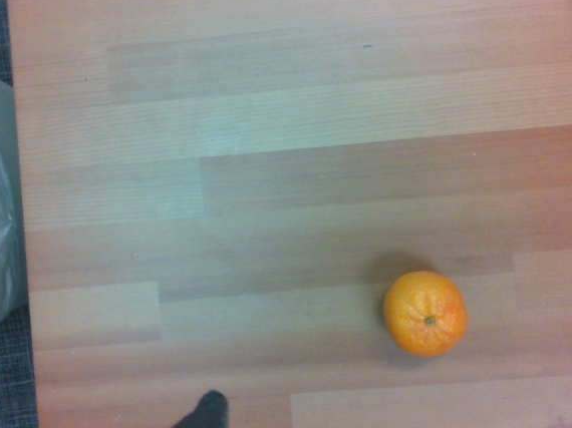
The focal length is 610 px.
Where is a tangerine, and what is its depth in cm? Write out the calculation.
Pixel: (424, 313)
Endpoints: (383, 313), (467, 313)
Apparent size = 467 − 383 = 84 px
True size ≈ 5.0 cm
Distance = focal length × true size / apparent size = 610 × 5.0 / 84 = 36.3 cm
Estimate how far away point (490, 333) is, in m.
0.419
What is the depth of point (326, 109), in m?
0.429
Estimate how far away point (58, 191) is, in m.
0.431
